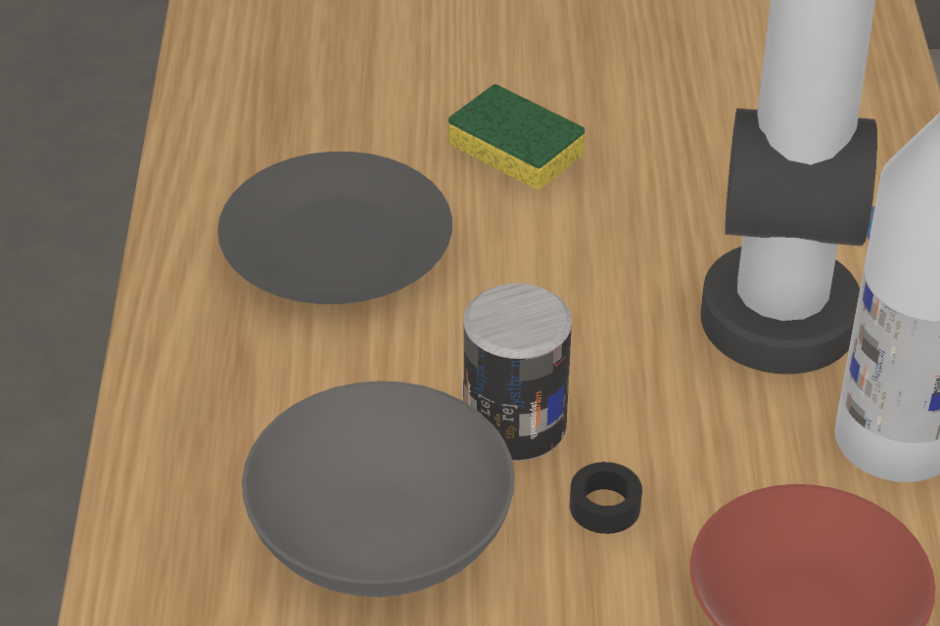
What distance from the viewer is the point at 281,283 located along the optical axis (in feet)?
5.119

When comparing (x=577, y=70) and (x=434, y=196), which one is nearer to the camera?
(x=434, y=196)

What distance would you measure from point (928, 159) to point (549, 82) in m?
0.554

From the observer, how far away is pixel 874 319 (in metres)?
1.352

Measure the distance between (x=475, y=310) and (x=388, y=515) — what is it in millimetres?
153

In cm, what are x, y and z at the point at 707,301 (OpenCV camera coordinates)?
(17.7, -0.8, 151.8)

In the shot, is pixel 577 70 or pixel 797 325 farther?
pixel 577 70

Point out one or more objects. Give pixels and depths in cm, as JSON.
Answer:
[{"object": "bowl", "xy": [378, 487], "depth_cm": 141.9}, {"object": "sponge", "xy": [516, 136], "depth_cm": 166.6}]

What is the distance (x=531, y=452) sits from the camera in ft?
4.704

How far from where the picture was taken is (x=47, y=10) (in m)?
3.189

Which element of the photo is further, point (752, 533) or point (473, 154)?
point (473, 154)

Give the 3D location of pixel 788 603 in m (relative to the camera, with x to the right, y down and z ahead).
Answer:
(0.210, 0.192, 1.346)

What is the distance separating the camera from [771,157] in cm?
140.8

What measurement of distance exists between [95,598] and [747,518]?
0.438 metres

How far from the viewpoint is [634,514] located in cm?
139.5

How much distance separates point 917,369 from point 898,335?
0.097 feet

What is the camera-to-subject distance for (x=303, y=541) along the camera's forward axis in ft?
4.517

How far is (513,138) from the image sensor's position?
65.51 inches
